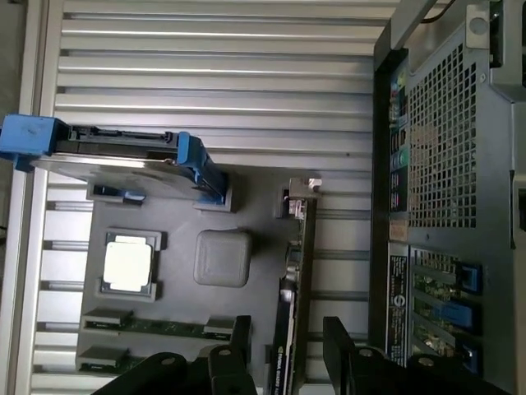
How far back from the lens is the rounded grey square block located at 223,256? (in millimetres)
Around 168 millimetres.
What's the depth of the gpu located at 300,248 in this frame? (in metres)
Approximately 0.238 metres.
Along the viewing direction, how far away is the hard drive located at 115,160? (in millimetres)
About 167 millimetres.
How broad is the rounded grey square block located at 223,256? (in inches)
roughly 1.2 inches
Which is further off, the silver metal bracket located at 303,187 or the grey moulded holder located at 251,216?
The grey moulded holder, by depth.
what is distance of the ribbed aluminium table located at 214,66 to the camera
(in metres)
Roughly 0.328 metres.
